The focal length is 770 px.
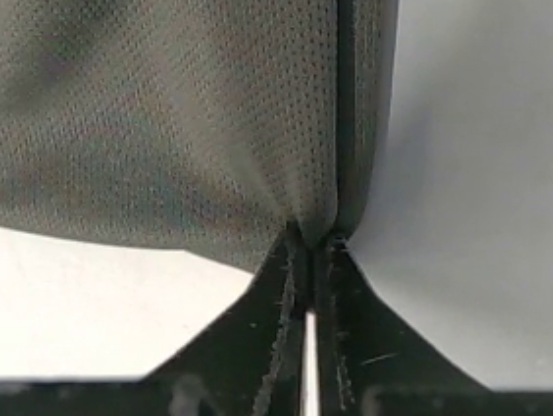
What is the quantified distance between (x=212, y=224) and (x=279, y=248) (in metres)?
0.028

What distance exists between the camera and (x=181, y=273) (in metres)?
0.184

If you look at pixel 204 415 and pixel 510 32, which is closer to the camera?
pixel 204 415

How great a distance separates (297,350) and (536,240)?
0.055 metres

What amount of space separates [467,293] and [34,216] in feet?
0.328

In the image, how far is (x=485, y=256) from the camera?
5.23 inches

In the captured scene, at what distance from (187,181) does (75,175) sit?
28 millimetres

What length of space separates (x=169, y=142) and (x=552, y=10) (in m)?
0.077

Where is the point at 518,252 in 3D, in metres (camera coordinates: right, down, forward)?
(0.041, 0.007, 0.129)

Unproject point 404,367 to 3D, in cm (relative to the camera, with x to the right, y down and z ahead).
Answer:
(1.4, 1.7, 8.2)

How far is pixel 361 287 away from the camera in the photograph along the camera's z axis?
0.366ft

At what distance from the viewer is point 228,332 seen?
0.312 feet

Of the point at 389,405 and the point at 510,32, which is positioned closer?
the point at 389,405

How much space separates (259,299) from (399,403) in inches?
2.88

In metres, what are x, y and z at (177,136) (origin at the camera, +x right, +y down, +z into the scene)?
(-0.019, -0.014, 0.150)

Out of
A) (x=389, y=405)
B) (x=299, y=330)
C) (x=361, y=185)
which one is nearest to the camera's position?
(x=389, y=405)

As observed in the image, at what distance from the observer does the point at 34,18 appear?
14.4 cm

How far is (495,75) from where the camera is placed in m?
0.115

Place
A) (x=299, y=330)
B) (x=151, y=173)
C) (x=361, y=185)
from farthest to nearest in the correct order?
(x=151, y=173)
(x=361, y=185)
(x=299, y=330)

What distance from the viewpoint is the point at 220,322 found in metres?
0.099

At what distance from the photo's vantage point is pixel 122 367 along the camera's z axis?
0.728 ft

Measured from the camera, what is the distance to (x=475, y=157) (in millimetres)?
124
